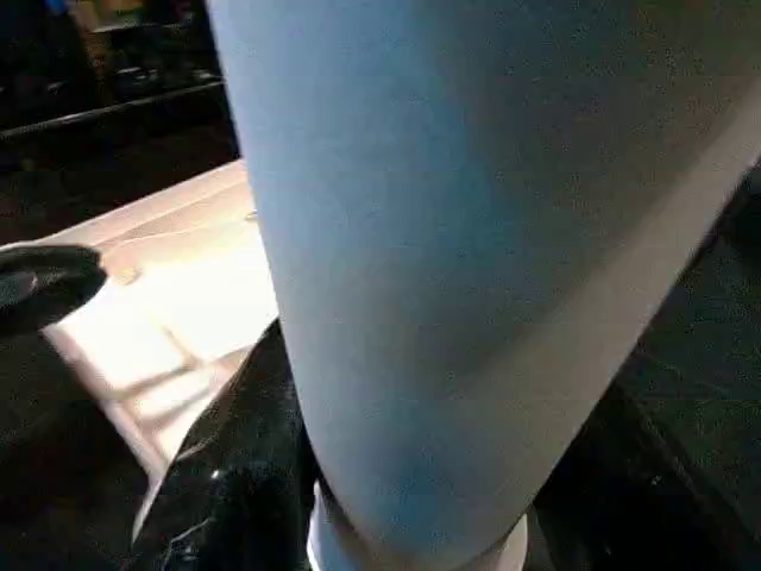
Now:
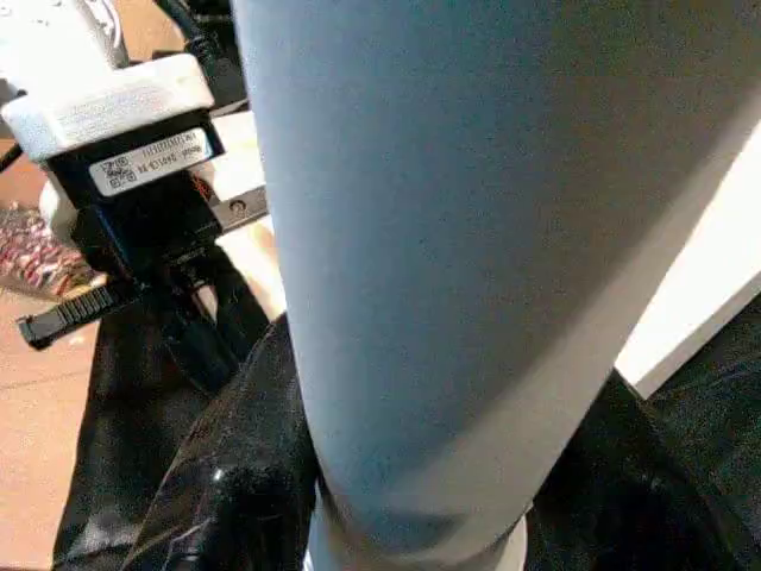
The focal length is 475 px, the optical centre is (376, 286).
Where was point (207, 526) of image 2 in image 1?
on the gripper
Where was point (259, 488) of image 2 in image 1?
on the gripper
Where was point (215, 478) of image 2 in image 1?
on the gripper
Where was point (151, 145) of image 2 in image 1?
out of view
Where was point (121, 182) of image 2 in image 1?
out of view
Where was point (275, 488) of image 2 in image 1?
on the gripper
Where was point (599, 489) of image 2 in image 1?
on the gripper
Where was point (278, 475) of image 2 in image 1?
on the gripper
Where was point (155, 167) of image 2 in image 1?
out of view
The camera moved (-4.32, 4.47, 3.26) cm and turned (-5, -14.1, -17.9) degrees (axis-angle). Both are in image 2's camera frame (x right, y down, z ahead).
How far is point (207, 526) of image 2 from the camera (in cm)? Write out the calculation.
In image 1: it moves with the camera, so can't triangulate
Depth ≈ 5.8 cm
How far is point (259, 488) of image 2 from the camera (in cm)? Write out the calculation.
In image 1: it moves with the camera, so can't triangulate
Depth ≈ 6.3 cm
